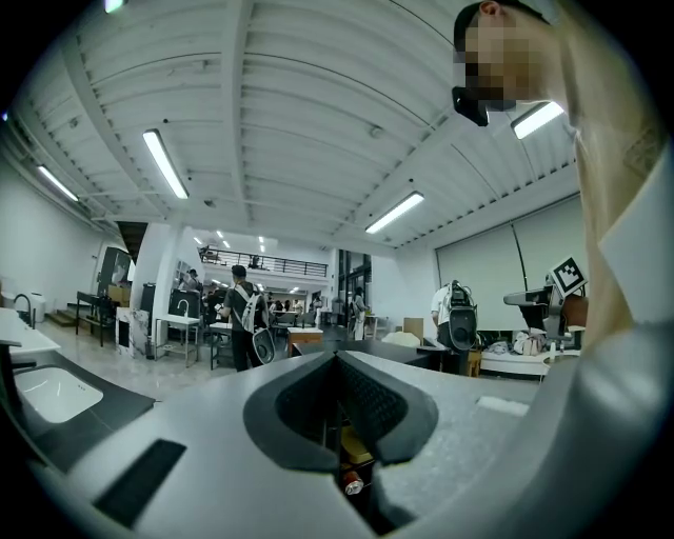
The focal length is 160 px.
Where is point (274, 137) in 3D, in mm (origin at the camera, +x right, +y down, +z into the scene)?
(-645, -1401, 1332)

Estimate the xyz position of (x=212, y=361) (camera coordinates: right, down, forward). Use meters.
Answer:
(-2.089, 1.568, 2.069)

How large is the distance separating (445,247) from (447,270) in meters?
0.47

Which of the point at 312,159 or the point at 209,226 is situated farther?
the point at 209,226

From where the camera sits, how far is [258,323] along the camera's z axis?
180.5 cm

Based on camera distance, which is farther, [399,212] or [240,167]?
[399,212]

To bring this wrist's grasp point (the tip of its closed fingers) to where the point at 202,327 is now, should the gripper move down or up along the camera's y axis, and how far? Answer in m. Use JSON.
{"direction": "down", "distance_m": 1.112}

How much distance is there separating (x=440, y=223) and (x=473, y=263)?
1.01m

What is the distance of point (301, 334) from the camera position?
2655mm

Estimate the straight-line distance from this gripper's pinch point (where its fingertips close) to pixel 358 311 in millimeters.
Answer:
4029

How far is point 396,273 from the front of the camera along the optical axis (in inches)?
160.55

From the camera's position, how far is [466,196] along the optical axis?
1.95 meters

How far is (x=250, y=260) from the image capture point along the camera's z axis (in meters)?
4.37

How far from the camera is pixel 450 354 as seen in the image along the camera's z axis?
386mm

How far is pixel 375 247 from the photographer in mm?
3960

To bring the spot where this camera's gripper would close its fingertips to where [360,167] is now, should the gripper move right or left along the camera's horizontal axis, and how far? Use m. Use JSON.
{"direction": "right", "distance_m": 0.306}

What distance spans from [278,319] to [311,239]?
199.8 centimetres

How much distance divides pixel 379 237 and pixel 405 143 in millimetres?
2316

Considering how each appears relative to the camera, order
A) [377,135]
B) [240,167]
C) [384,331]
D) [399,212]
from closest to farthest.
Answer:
[377,135], [240,167], [399,212], [384,331]

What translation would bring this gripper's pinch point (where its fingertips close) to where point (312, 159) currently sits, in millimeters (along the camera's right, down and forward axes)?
(-283, -1365, 1548)

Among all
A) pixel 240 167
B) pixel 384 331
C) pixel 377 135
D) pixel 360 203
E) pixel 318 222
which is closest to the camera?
pixel 377 135

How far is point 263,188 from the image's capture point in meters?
2.12

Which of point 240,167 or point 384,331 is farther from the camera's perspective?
point 384,331

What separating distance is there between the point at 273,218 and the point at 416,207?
2649mm

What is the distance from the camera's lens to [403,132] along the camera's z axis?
48.48 inches

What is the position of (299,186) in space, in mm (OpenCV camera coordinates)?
(-519, -1203, 2125)

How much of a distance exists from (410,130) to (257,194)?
88.31 inches
